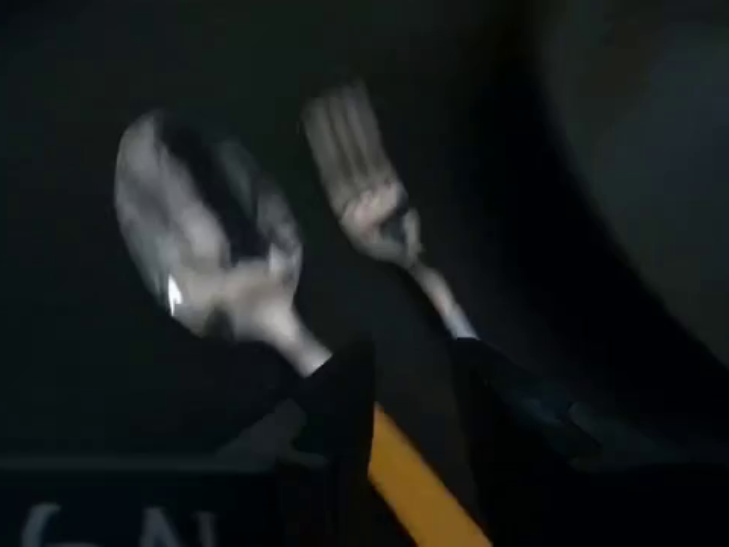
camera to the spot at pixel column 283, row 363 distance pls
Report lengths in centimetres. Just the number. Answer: 14.8
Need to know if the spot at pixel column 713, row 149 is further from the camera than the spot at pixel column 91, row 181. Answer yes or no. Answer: Yes
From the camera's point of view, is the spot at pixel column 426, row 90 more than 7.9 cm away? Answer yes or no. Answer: Yes
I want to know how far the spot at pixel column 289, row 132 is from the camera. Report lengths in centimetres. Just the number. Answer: 16.8
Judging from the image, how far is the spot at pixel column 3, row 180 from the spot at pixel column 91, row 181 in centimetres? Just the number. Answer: 2.2
